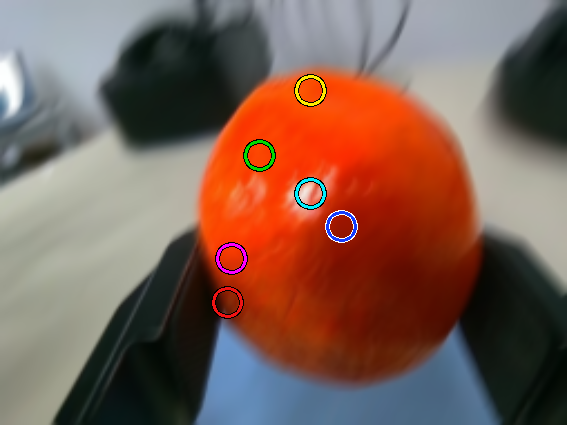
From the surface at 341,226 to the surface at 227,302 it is three centimetres.
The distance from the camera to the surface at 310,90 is seven centimetres.
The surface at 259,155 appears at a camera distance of six centimetres.
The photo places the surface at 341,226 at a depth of six centimetres.
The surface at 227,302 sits seven centimetres from the camera.
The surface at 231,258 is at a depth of seven centimetres.
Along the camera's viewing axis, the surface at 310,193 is six centimetres out.
